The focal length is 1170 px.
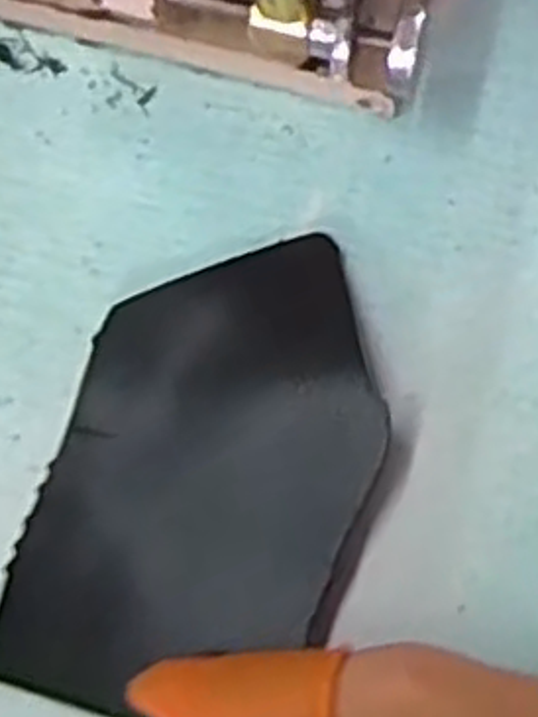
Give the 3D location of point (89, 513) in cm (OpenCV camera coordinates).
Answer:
(-4.3, 3.7, 29.1)

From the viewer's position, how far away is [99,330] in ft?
0.988

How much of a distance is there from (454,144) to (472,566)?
0.114 metres

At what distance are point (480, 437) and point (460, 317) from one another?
0.032 meters

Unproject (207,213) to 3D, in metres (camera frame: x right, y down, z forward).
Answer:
(-0.017, -0.039, 0.314)

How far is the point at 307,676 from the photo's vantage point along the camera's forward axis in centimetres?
25.1

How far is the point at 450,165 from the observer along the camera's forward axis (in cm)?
31.5

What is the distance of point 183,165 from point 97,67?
0.039 meters

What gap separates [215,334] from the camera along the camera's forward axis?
0.993 ft

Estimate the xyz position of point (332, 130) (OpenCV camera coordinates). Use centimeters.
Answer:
(1.8, -6.3, 31.9)

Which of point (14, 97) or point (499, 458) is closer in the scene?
point (499, 458)

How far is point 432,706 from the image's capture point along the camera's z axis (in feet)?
0.783

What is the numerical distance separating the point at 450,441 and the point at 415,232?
0.056 m

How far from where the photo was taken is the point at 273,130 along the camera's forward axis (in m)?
0.320

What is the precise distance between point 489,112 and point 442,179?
2.5cm

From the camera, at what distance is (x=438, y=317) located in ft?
0.999

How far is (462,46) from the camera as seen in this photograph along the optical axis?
0.325 meters

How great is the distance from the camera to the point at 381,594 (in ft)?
0.935

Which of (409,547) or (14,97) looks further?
(14,97)
